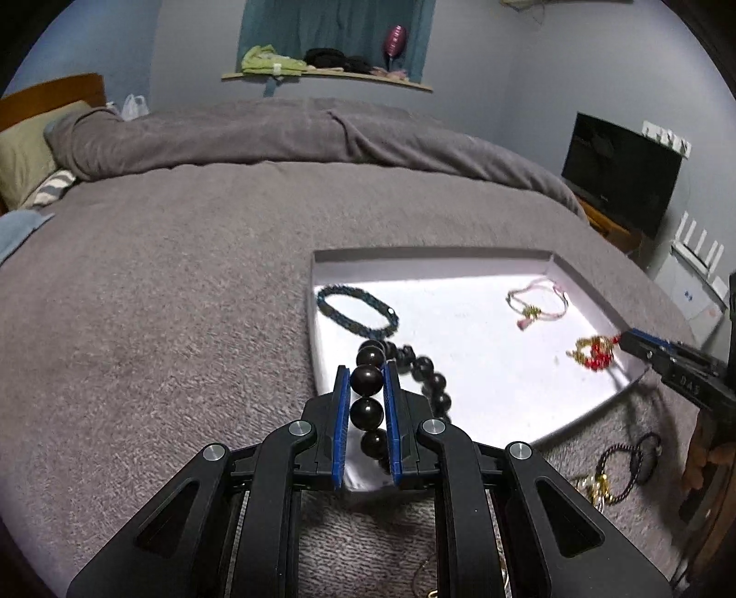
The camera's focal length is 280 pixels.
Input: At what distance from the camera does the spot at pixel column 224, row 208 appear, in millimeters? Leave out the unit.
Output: 370
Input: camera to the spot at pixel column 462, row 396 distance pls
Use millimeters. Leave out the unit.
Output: 176
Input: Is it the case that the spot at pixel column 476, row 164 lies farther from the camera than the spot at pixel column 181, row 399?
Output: yes
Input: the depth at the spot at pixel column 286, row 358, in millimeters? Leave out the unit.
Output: 187
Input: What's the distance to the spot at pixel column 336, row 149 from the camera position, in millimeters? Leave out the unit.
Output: 603
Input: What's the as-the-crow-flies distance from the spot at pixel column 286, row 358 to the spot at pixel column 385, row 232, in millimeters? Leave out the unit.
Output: 217
